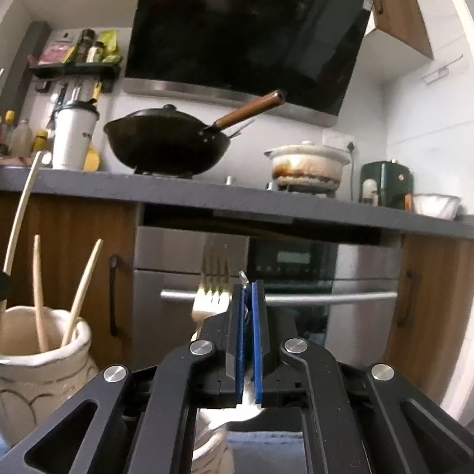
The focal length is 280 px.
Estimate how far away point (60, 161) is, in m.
0.42
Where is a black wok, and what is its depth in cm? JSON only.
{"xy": [170, 142], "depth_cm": 63.1}
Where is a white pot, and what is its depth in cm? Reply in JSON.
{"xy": [313, 166], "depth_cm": 77.3}
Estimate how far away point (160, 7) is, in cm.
74.5
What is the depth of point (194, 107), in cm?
103.9
